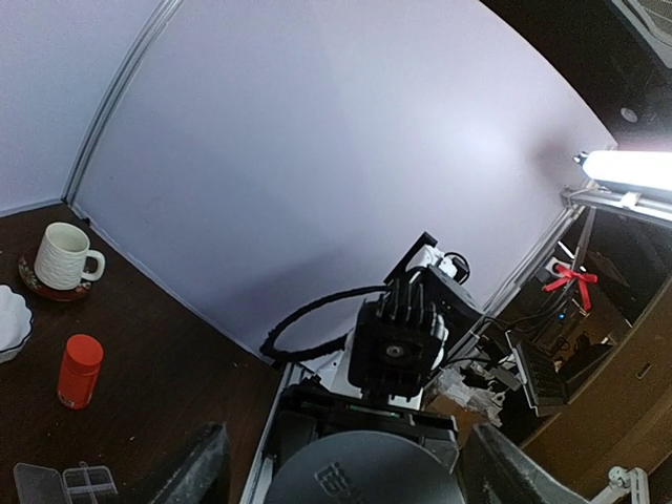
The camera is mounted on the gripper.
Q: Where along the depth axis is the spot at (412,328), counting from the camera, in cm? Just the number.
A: 13.2
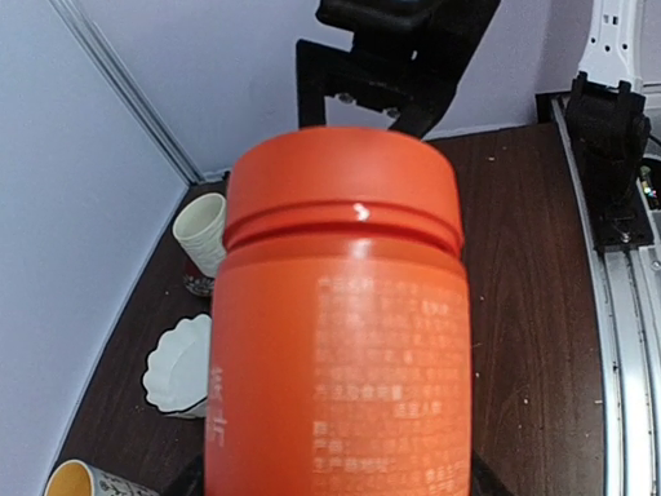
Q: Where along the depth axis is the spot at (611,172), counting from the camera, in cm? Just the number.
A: 40.6
